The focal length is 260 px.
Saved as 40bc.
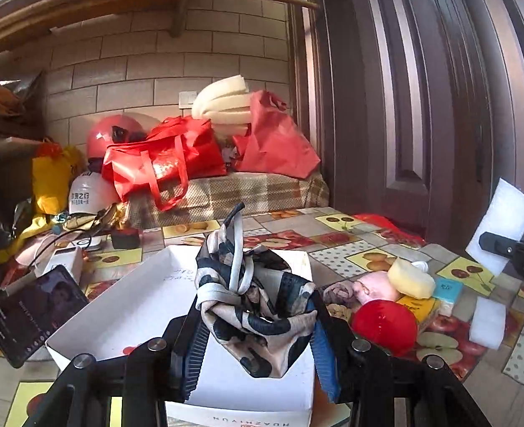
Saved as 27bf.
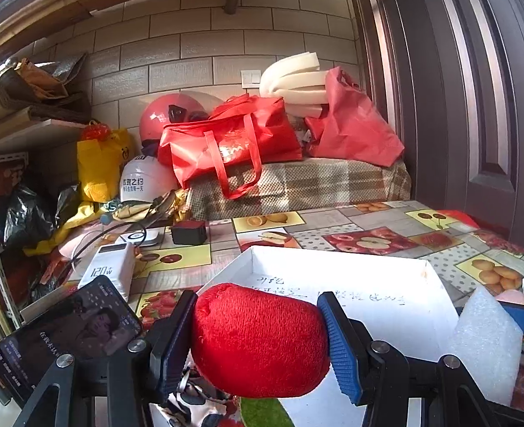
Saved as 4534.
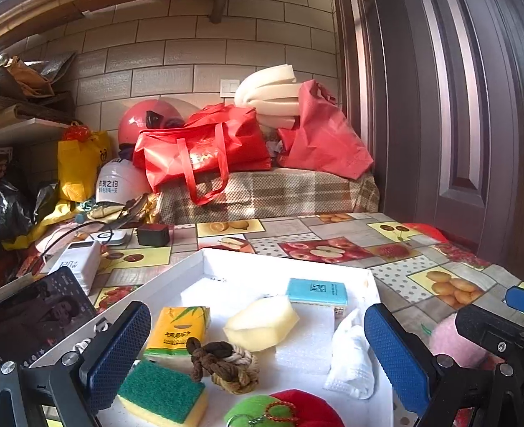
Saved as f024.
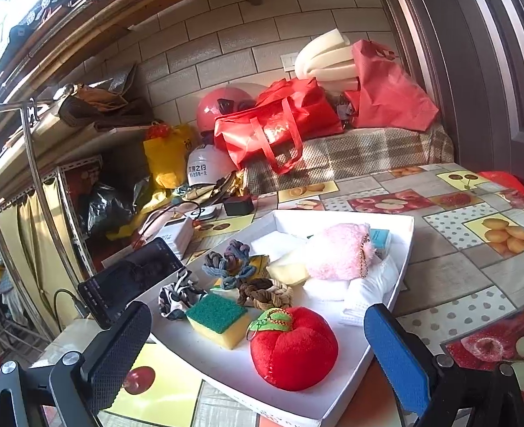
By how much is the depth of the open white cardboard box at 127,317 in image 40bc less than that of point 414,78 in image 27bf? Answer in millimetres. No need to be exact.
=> 422
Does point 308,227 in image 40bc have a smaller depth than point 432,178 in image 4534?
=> yep
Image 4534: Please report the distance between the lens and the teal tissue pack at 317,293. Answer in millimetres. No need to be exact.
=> 275
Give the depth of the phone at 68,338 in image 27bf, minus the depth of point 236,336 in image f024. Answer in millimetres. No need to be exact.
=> -67
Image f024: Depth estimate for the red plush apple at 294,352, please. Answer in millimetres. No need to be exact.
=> 150
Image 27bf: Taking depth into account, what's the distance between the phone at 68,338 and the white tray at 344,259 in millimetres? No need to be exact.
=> 316
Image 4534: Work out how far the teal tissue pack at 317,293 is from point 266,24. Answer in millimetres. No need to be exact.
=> 1205
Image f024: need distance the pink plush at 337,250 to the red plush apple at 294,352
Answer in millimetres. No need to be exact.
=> 102
